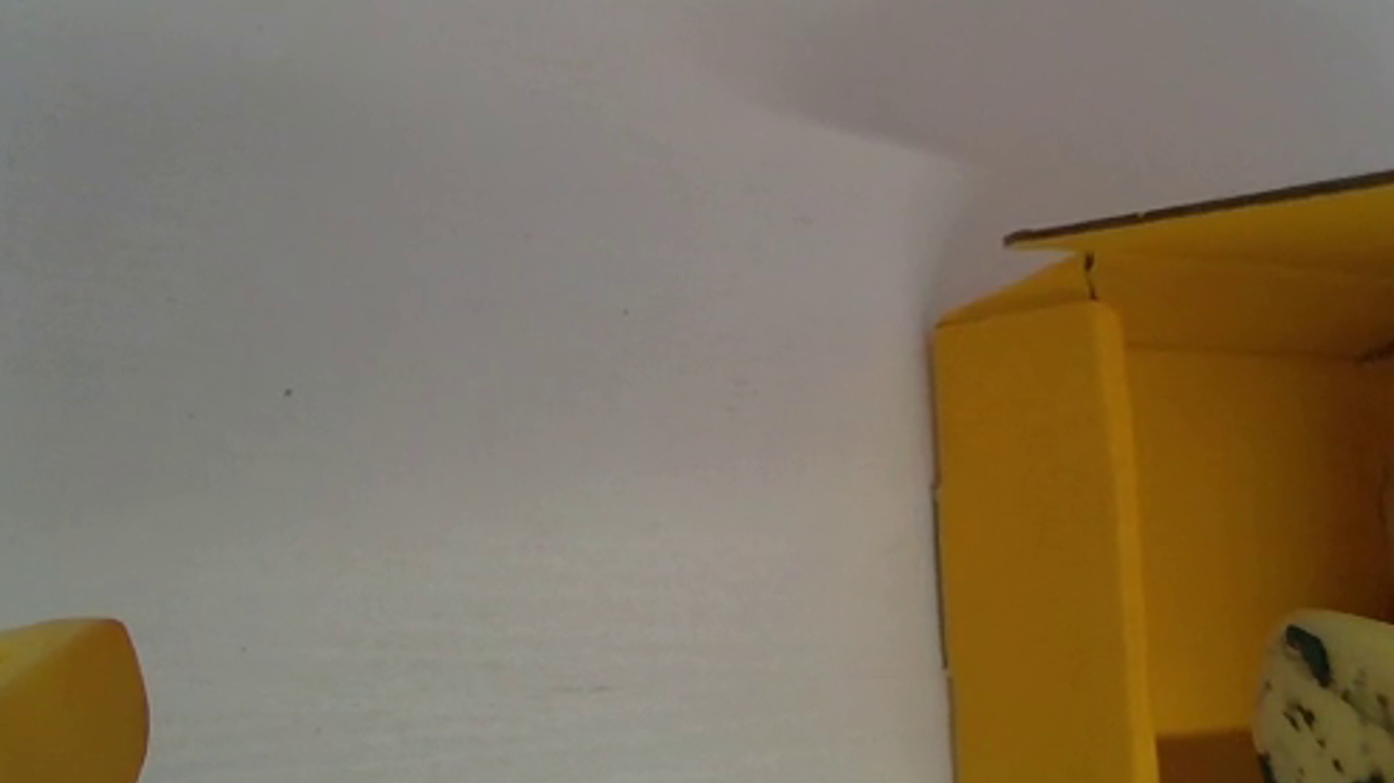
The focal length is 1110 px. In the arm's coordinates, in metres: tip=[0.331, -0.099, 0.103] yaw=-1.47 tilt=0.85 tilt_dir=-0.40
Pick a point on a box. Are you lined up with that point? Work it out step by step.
Box: pixel (1254, 411)
Going straight down, the gripper lands at: (425, 620)
Error right in the image ~ 0.191 m
Error up in the image ~ 0.043 m
Image right, in the arm's axes = (cos(yaw), sin(yaw)) = (cos(-1.47), sin(-1.47)) = (0.101, -0.995)
Image up, in the arm's axes = (-sin(yaw), cos(yaw)) = (0.995, 0.101)
Move = error right * image right + error up * image up = 0.191 * (0.101, -0.995) + 0.043 * (0.995, 0.101) = (0.062, -0.186) m
New position = tip + move = (0.331, -0.099) + (0.062, -0.186) = (0.393, -0.285) m
Distance to move = sqrt(0.062**2 + (-0.186)**2) = 0.196 m
Lined up (within 0.02 m)? 0.196 >= 0.02, so no
